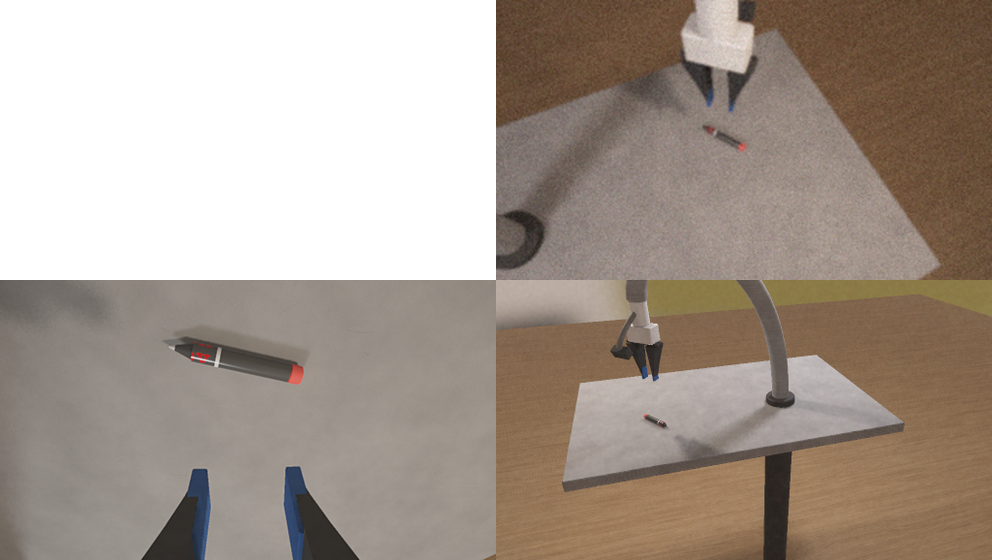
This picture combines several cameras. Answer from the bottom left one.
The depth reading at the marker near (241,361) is 22.2 cm.
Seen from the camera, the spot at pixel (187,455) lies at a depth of 27.7 cm.
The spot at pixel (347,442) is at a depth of 27.4 cm.
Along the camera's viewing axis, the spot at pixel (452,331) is 22.8 cm out.
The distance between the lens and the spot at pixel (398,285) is 21.1 cm.
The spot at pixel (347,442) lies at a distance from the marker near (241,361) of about 12.2 cm.
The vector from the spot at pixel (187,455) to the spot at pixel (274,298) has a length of 15.0 cm.
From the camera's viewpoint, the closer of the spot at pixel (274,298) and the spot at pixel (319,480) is the spot at pixel (274,298).
